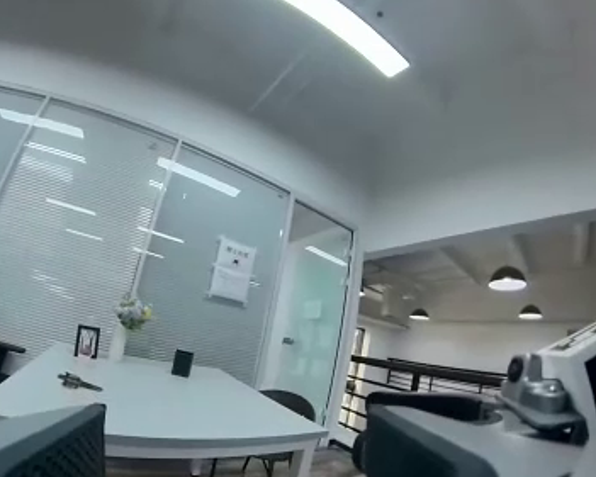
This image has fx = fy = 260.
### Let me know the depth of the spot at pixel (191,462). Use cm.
roughly 119.8cm

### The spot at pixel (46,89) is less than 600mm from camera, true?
no

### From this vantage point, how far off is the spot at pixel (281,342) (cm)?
roughly 212.7cm

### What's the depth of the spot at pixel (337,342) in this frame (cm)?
roughly 256.7cm

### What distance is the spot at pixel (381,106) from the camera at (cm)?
roughly 277.9cm

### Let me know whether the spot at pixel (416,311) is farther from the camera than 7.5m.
no

